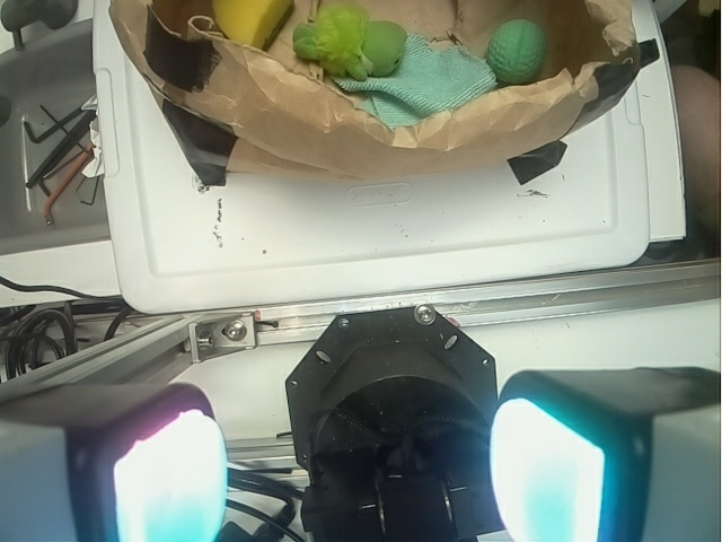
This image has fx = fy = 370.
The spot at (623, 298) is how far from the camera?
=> 26.9 cm
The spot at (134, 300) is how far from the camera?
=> 27.7 cm
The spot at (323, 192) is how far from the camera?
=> 27.4 cm
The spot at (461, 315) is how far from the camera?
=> 27.4 cm
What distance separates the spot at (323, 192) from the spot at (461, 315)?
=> 13.7 cm
